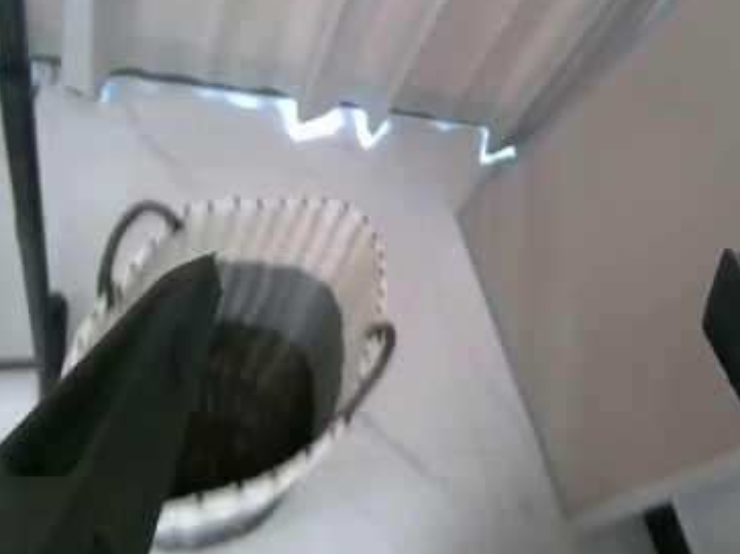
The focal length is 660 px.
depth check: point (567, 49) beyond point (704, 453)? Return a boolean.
true

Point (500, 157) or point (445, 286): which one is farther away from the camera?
point (500, 157)

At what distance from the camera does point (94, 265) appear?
about 4.1 feet

